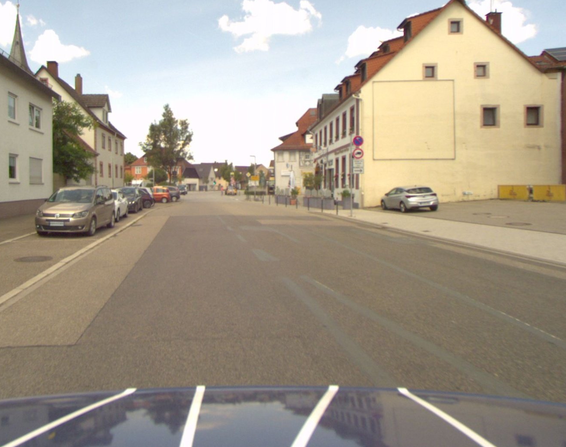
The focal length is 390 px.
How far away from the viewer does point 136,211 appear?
21713 mm

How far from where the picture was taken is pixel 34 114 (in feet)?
61.8

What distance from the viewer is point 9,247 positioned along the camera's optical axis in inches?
372

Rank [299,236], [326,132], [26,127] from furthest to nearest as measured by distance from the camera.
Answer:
[326,132] → [26,127] → [299,236]

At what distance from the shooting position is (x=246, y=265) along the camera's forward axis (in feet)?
28.1

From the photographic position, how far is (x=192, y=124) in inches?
1563

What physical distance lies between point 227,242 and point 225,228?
14.9 feet

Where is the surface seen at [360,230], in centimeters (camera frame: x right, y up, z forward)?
(315, -24, 1837)

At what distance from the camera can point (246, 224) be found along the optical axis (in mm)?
18828

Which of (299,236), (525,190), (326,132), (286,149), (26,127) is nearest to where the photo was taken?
(299,236)

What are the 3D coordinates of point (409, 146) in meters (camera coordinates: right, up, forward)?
(7.87, 5.14, 27.77)

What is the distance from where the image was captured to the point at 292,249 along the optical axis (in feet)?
36.7

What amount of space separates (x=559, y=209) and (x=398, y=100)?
10537 millimetres

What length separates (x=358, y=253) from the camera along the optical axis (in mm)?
11031

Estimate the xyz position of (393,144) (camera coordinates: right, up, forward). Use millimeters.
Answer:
(6895, 5277, 27642)

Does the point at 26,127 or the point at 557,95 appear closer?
the point at 26,127

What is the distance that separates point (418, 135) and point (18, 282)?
26172mm

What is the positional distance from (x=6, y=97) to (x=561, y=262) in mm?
20617

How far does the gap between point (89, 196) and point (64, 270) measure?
5.99 metres

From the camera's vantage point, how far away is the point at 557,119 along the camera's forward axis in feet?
94.6

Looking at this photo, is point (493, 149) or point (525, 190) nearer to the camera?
point (525, 190)

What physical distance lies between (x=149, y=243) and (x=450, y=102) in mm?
23678

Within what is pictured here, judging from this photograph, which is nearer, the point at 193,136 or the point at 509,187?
the point at 509,187
